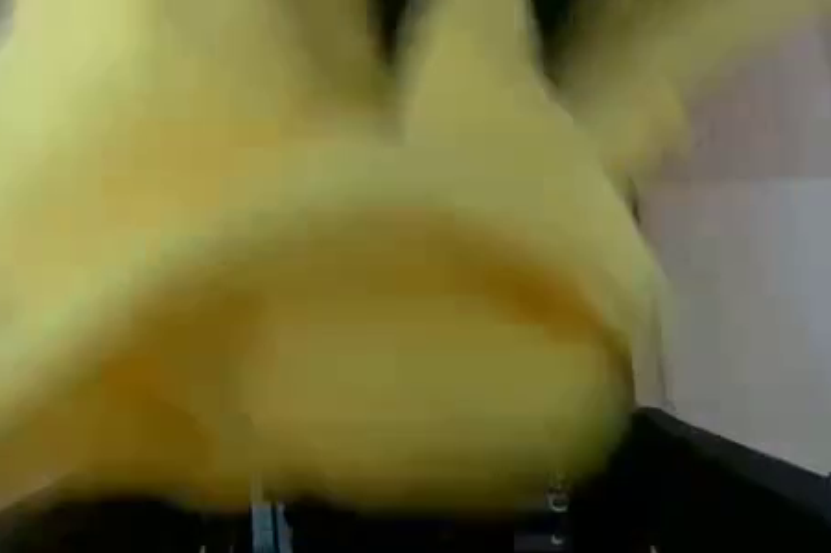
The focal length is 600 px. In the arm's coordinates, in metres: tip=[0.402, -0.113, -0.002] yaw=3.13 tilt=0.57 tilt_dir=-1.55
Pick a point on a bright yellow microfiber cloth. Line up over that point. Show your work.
Bright yellow microfiber cloth: at (393, 367)
Going straight down, the gripper lands at: (427, 441)
Error right in the picture ≈ -0.006 m
Error up in the picture ≈ 0.007 m
Picture right, in the arm's axes = (cos(yaw), sin(yaw)) = (cos(3.13), sin(3.13)) = (-1.000, 0.012)
Picture up, in the arm's axes = (-sin(yaw), cos(yaw)) = (-0.012, -1.000)
Move = error right × picture right + error up × picture up = -0.006 × (-1.000, 0.012) + 0.007 × (-0.012, -1.000) = (0.006, -0.007) m
Target = tip + move = (0.402, -0.113) + (0.006, -0.007) = (0.408, -0.120) m
Distance to move = √(0.006² + (-0.007)²) = 0.009 m
Lined up before the move (within 0.02 m)? 0.009 < 0.02, so yes
